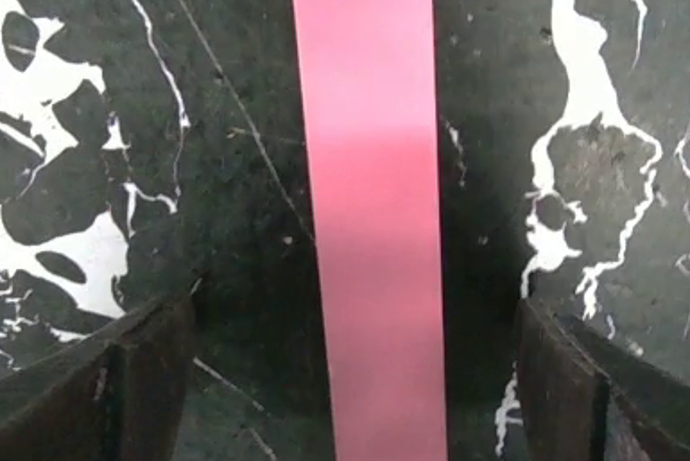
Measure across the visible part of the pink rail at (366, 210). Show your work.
Physical size ≈ 2.3 cm
Endpoints: (312, 213), (437, 208)
Size in pixels = √((437 - 312)² + (213 - 208)²) = 125 px
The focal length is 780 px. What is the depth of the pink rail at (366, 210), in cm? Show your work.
Distance = focal length · physical size / size in pixels = 780 · 2.3 / 125 = 14.4 cm
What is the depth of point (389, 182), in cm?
13.9
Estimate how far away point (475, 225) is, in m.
0.147
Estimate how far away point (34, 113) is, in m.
0.138
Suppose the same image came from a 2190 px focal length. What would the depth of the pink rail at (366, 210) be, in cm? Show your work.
Distance = focal length · physical size / size in pixels = 2190 · 2.3 / 125 = 40.3 cm
